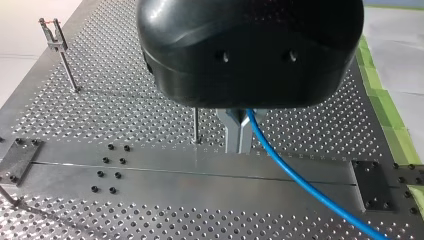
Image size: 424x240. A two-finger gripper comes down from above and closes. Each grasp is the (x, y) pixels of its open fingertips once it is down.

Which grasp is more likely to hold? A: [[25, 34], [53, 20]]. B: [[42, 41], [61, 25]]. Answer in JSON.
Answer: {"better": "B", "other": "misses"}

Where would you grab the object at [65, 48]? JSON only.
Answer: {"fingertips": [[44, 41], [61, 25]]}

